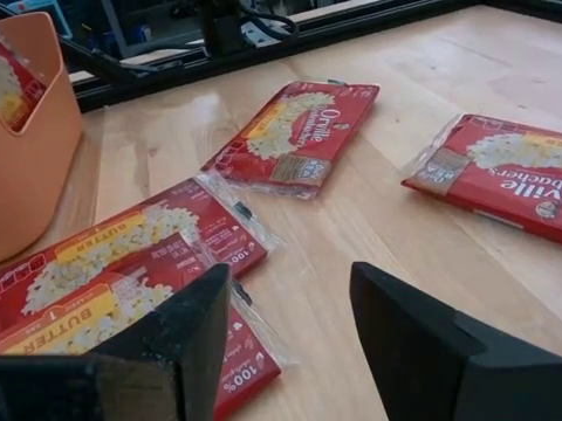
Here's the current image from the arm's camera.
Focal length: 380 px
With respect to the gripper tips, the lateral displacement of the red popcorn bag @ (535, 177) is 162 mm to the right.
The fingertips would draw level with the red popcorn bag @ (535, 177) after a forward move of 126 mm.
